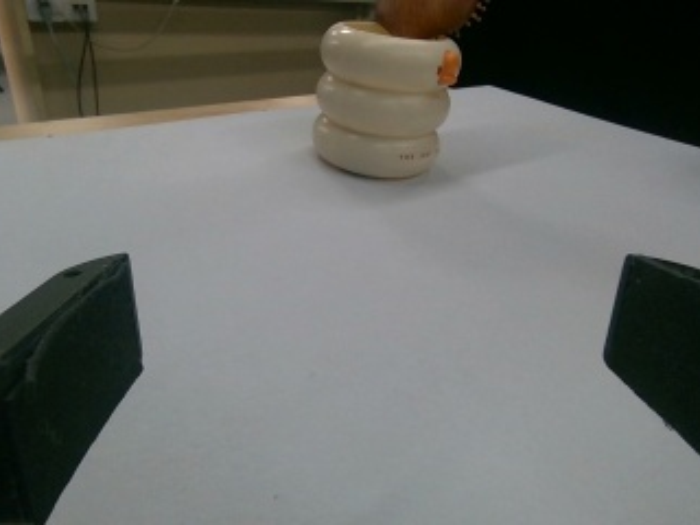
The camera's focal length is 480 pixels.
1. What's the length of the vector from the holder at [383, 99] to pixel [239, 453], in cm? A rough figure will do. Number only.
26
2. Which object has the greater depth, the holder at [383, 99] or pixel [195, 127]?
pixel [195, 127]
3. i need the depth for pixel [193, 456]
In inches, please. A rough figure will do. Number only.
6
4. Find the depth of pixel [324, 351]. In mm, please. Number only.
204
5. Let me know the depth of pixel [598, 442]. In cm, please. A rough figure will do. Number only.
18
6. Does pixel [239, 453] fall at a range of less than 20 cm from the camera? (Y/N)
Y
